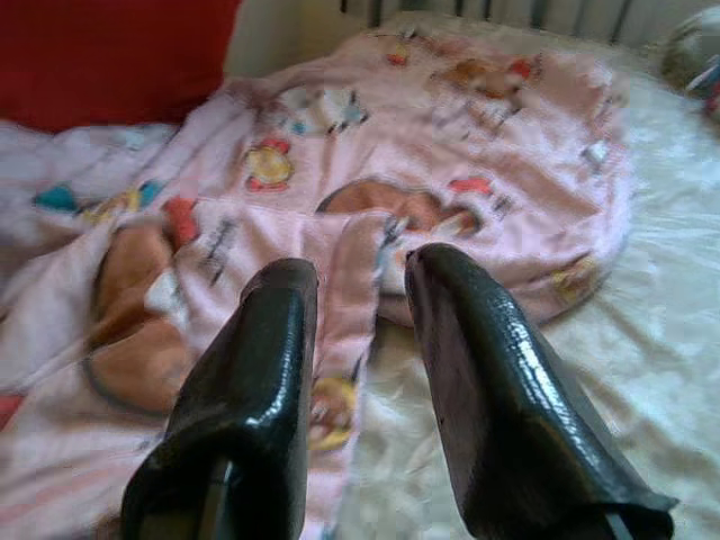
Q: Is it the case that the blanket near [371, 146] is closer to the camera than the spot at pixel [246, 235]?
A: No
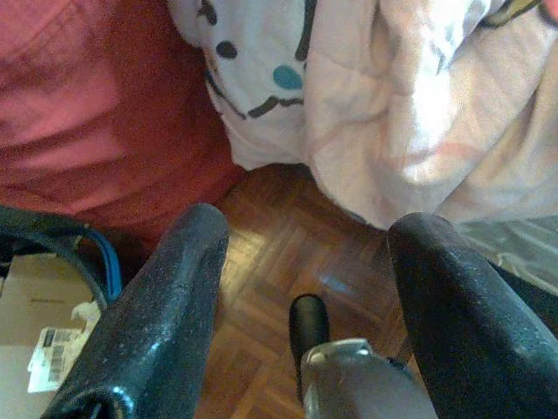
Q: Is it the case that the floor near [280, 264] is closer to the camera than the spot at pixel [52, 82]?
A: No
